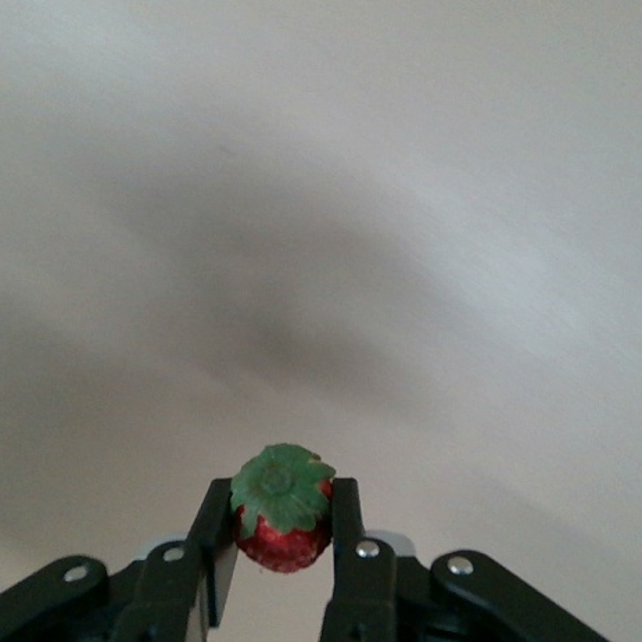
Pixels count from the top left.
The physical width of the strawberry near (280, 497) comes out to 2.6 cm.
